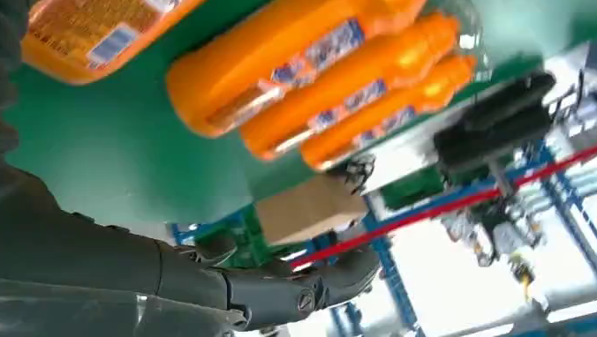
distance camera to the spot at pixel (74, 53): 8.7 inches
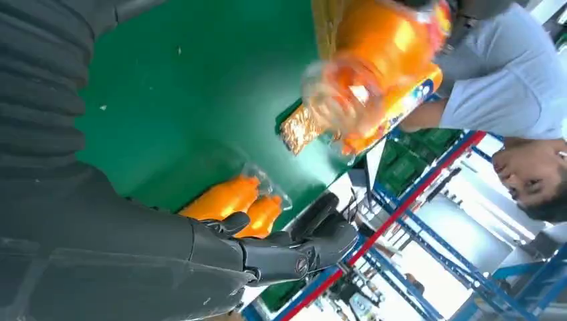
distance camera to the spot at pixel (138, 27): 9.2 inches
